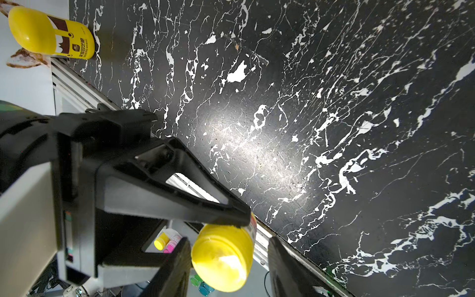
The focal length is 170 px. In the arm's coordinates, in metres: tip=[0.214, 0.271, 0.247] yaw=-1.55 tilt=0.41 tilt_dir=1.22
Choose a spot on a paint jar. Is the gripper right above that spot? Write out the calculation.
Paint jar: pixel (252, 225)
Where the gripper would land: (231, 245)
Error right in the picture ≈ 0.008 m
Error up in the picture ≈ 0.003 m
Picture right, in the arm's axes = (cos(yaw), sin(yaw)) = (cos(-1.55), sin(-1.55)) = (0.021, -1.000)
Picture up, in the arm's axes = (-sin(yaw), cos(yaw)) = (1.000, 0.021)
Move = error right × picture right + error up × picture up = 0.008 × (0.021, -1.000) + 0.003 × (1.000, 0.021) = (0.003, -0.008) m
New position = tip + move = (0.214, 0.271) + (0.003, -0.008) = (0.217, 0.263) m
Distance to move = √(0.003² + (-0.008)²) = 0.009 m
Lined up (within 0.02 m)? 0.009 < 0.02, so yes
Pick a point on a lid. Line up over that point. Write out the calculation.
Lid: pixel (220, 258)
Where the gripper would land: (231, 245)
Error right in the picture ≈ -0.002 m
Error up in the picture ≈ 0.001 m
Picture right, in the arm's axes = (cos(yaw), sin(yaw)) = (cos(-1.55), sin(-1.55)) = (0.021, -1.000)
Picture up, in the arm's axes = (-sin(yaw), cos(yaw)) = (1.000, 0.021)
Move = error right × picture right + error up × picture up = -0.002 × (0.021, -1.000) + 0.001 × (1.000, 0.021) = (0.001, 0.002) m
New position = tip + move = (0.214, 0.271) + (0.001, 0.002) = (0.215, 0.273) m
Distance to move = √(0.001² + 0.002²) = 0.002 m
Lined up to begin with (within 0.02 m)? 0.002 < 0.02, so yes
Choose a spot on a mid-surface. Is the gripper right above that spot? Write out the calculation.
Mid-surface: pixel (308, 129)
Where the gripper would land: (231, 245)
Error right in the picture ≈ 0.043 m
Error up in the picture ≈ 0.024 m
Picture right, in the arm's axes = (cos(yaw), sin(yaw)) = (cos(-1.55), sin(-1.55)) = (0.021, -1.000)
Picture up, in the arm's axes = (-sin(yaw), cos(yaw)) = (1.000, 0.021)
Move = error right × picture right + error up × picture up = 0.043 × (0.021, -1.000) + 0.024 × (1.000, 0.021) = (0.025, -0.042) m
New position = tip + move = (0.214, 0.271) + (0.025, -0.042) = (0.239, 0.229) m
Distance to move = √(0.025² + (-0.042)²) = 0.049 m
Lined up (within 0.02 m)? 0.049 ≥ 0.02, so no
